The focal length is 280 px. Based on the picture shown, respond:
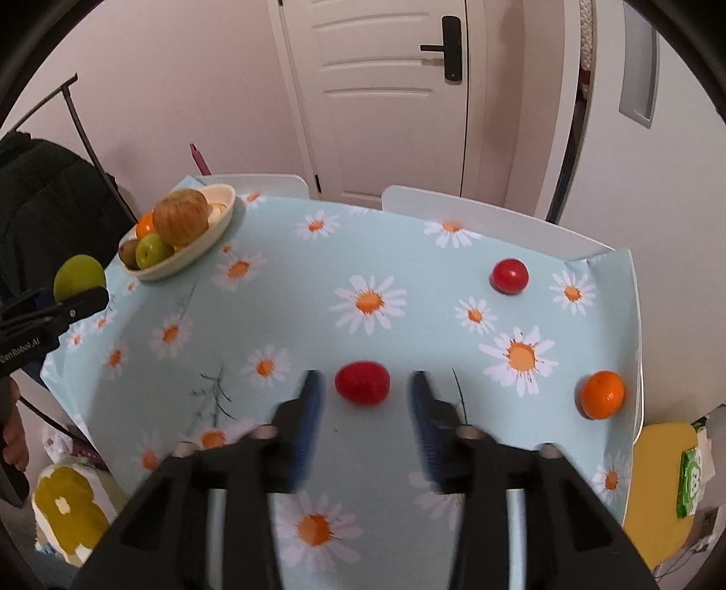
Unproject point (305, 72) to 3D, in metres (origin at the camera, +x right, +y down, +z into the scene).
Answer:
(-0.257, -1.049, 0.880)

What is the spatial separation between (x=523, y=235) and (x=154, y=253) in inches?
16.23

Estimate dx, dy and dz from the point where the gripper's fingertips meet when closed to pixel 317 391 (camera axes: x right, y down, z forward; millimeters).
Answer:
(-18, -6, -31)

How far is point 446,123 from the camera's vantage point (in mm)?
874

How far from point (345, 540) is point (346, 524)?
0.038ft

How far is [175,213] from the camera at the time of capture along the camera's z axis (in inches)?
9.12

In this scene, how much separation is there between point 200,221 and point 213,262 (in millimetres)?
56

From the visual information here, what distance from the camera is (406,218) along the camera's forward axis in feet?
0.969

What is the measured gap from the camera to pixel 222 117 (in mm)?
772

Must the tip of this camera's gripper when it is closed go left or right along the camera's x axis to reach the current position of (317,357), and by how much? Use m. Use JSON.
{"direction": "left", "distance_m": 0.036}

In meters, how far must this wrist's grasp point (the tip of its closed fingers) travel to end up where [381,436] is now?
0.059

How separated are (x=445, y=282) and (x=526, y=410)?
129mm

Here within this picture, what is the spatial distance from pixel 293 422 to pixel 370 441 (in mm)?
105

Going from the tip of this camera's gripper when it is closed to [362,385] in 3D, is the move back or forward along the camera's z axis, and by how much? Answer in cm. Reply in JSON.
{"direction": "forward", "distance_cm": 3.4}

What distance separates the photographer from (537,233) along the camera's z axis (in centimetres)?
23.6

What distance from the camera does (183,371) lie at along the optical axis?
0.209m

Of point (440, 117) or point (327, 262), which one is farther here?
point (440, 117)

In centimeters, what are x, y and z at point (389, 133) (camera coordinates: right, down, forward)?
(11.2, -74.9, 101.4)

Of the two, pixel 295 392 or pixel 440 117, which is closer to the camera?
pixel 295 392

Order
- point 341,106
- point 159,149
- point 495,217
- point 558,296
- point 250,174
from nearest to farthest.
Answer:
point 558,296
point 495,217
point 250,174
point 159,149
point 341,106

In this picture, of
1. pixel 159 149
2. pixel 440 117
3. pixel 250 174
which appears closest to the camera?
pixel 250 174

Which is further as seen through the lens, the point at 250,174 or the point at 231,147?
the point at 231,147

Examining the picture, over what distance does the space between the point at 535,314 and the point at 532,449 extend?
11.5cm

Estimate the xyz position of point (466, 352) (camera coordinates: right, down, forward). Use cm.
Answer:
(7.6, 3.2, 19.7)

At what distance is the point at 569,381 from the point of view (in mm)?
166

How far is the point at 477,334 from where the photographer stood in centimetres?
20.5

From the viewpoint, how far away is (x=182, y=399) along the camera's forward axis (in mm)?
192
